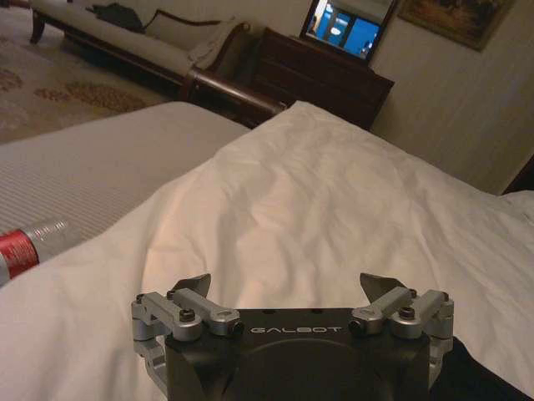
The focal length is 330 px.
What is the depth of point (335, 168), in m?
0.792
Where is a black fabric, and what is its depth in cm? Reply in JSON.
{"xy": [115, 14], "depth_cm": 297.0}
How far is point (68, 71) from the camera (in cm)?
254.1
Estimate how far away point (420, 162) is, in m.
1.302
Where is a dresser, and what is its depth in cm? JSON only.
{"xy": [295, 70], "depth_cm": 272.3}
